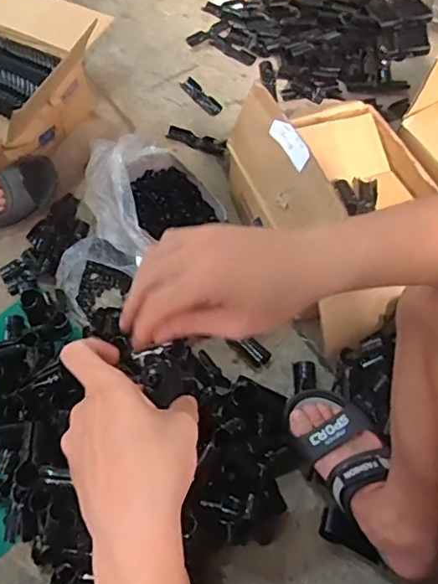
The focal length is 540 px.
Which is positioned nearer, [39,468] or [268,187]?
[39,468]

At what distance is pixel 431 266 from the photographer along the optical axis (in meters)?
0.41

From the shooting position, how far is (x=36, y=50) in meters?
1.08

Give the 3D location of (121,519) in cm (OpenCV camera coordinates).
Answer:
(-5.7, 12.5, 31.0)

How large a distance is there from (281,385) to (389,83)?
2.366 feet

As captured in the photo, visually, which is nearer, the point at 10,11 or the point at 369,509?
the point at 369,509

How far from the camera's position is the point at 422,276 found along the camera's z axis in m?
0.41

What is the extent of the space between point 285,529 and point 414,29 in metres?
1.10

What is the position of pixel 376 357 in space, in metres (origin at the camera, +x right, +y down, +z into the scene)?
(0.223, 0.089, 0.829)

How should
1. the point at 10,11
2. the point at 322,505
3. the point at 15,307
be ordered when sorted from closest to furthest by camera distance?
the point at 322,505, the point at 15,307, the point at 10,11

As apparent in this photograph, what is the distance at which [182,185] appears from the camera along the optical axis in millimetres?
1002

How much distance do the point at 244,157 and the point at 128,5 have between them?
73.1cm

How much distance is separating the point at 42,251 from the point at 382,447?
0.63 meters

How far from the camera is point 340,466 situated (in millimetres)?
737

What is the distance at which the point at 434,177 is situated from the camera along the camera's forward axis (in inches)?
36.72

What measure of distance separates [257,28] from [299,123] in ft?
1.45

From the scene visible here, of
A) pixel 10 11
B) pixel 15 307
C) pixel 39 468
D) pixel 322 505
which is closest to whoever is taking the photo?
pixel 39 468

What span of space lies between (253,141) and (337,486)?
0.52 meters

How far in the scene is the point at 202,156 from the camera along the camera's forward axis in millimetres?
1098

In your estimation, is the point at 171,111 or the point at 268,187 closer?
the point at 268,187

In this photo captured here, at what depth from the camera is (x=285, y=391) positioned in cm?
89.0

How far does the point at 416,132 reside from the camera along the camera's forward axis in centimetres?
94.2

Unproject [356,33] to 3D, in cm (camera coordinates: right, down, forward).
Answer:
(30.7, -59.6, 121.9)
